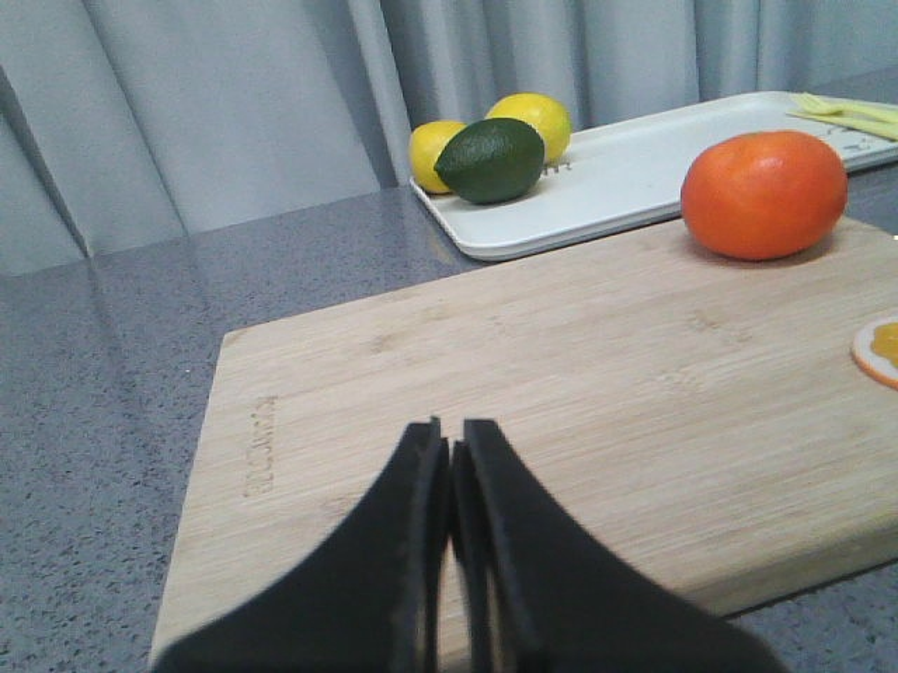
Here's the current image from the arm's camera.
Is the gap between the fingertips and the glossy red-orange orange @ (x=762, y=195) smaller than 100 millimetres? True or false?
False.
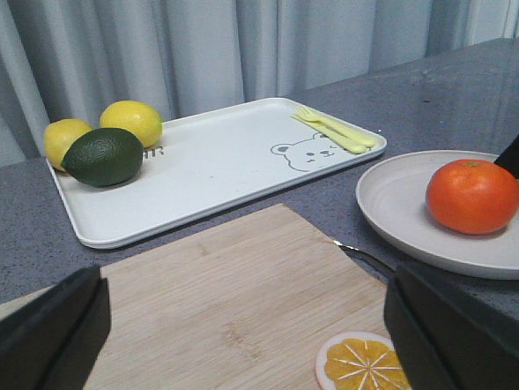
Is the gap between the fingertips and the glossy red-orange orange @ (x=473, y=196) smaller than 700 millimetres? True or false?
True.
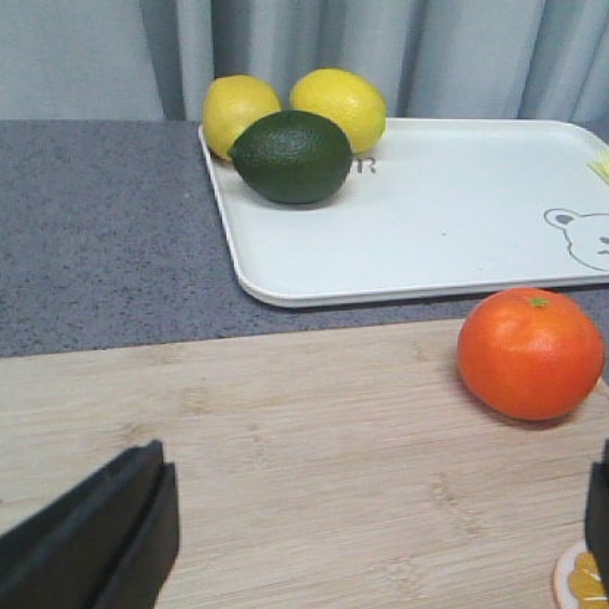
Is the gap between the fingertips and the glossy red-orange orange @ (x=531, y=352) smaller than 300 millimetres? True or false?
True.
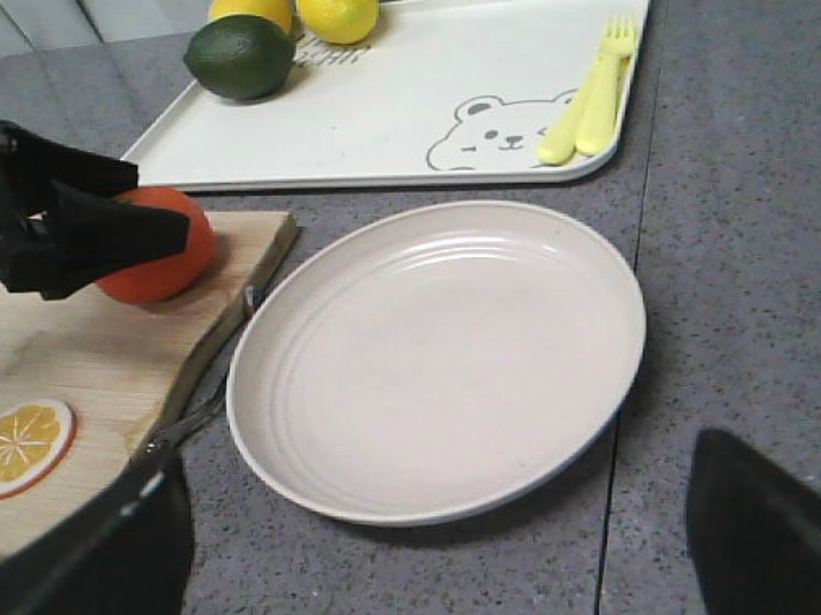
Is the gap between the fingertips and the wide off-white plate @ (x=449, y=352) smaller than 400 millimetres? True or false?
True.
